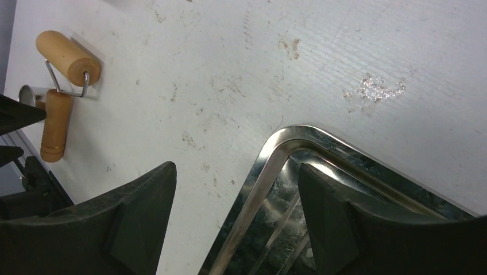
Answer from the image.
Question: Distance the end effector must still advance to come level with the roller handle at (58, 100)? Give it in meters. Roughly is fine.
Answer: 0.18 m

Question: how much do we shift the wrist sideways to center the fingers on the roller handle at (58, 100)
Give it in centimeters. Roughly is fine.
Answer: left 25 cm

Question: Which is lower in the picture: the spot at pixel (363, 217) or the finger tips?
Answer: the spot at pixel (363, 217)

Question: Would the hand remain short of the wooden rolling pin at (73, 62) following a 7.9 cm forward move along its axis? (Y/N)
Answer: Y

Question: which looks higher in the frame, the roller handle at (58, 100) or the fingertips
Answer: the roller handle at (58, 100)

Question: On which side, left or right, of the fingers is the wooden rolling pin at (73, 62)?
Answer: left

